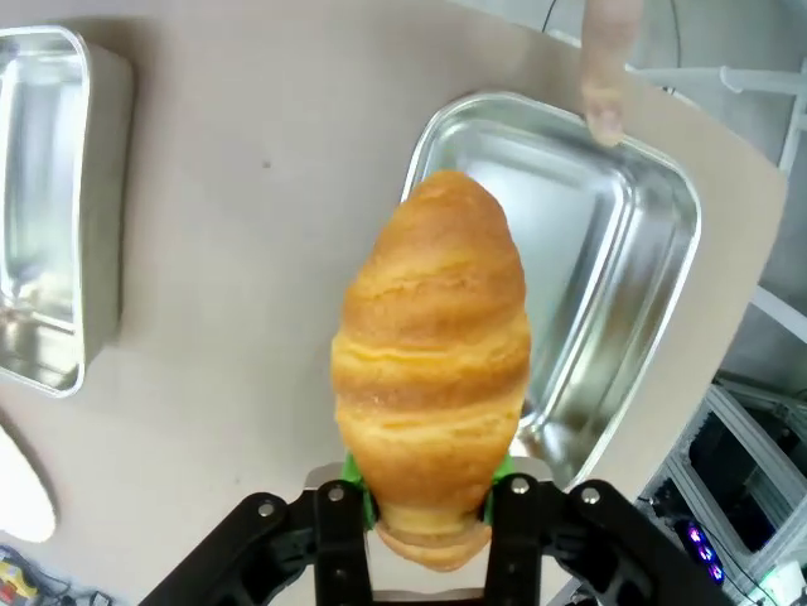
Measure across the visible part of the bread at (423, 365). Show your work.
Actual span ≈ 5.2 cm
Endpoints: (333, 344), (525, 389)
Apparent span = √((525 - 333)² + (389 - 344)²) = 197 px
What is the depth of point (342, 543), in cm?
9.0
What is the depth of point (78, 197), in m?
0.15
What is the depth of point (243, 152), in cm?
20.0
